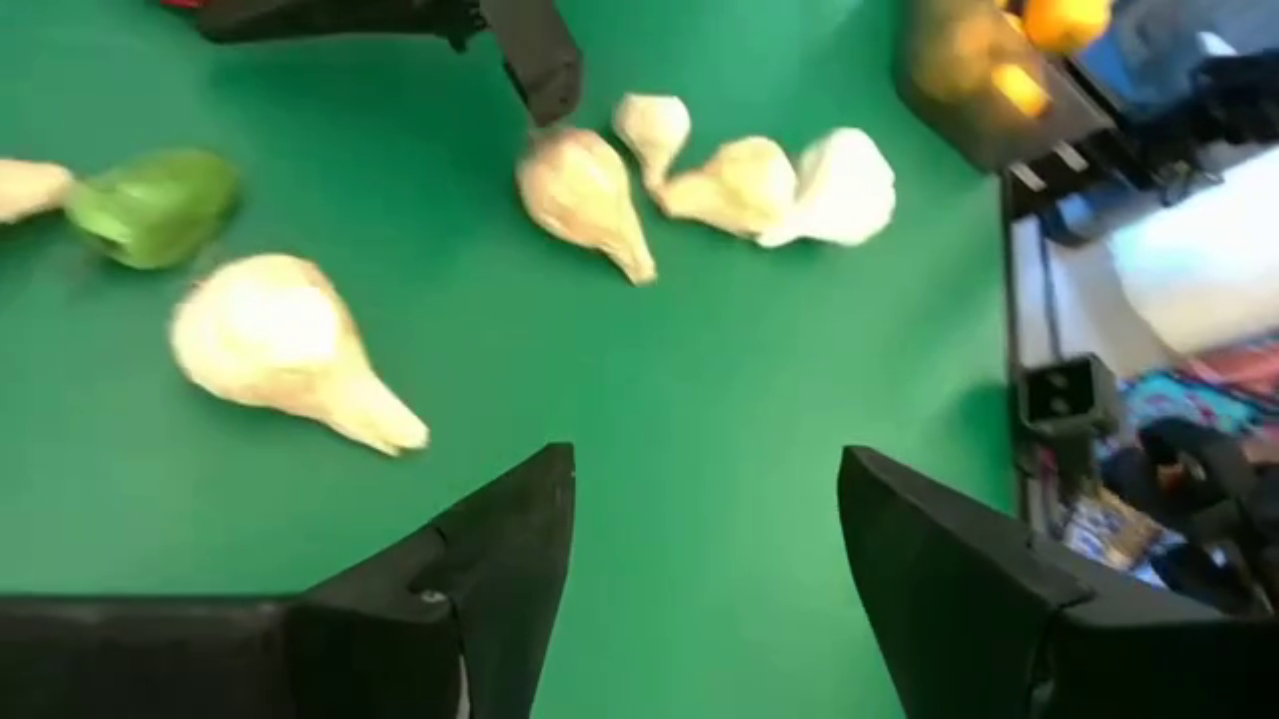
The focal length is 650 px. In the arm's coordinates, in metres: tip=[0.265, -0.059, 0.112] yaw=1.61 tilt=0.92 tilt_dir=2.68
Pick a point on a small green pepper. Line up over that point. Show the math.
Small green pepper: pixel (148, 208)
Spot straight below the gripper: (470, 562)
Offset right in the image ≈ -0.104 m
Offset up in the image ≈ 0.080 m
Image right, in the arm's axes = (cos(yaw), sin(yaw)) = (cos(1.61), sin(1.61)) = (-0.039, 0.999)
Image up, in the arm's axes = (-sin(yaw), cos(yaw)) = (-0.999, -0.039)
Move = offset right · image right + offset up · image up = -0.104 · (-0.039, 0.999) + 0.080 · (-0.999, -0.039) = (-0.076, -0.107) m
New position = tip + move = (0.265, -0.059) + (-0.076, -0.107) = (0.189, -0.166) m
Length of the move = √((-0.076)² + (-0.107)²) = 0.131 m
Lined up before moving (within 0.02 m)? 0.131 ≥ 0.02, so no
